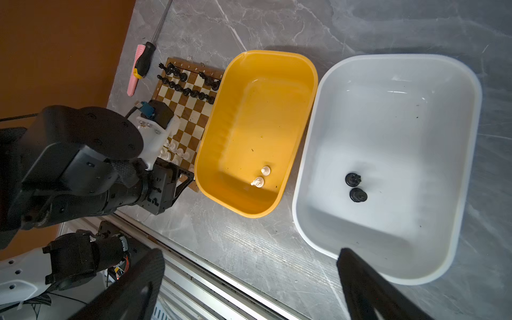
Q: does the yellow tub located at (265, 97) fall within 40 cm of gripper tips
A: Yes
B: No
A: A
